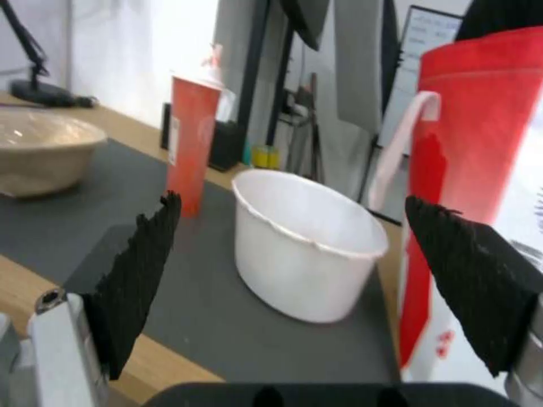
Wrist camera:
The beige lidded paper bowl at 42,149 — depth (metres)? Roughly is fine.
About 0.36 metres.

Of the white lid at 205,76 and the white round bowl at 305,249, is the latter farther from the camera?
No

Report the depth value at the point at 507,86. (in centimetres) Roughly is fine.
Its depth is about 24 centimetres.

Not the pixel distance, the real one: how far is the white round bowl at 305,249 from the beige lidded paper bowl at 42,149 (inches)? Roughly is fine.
Around 14 inches, point to point.

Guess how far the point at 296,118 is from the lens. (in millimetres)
The point at 296,118 sits about 2077 millimetres away.

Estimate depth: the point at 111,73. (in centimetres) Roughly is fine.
That's 96 centimetres.

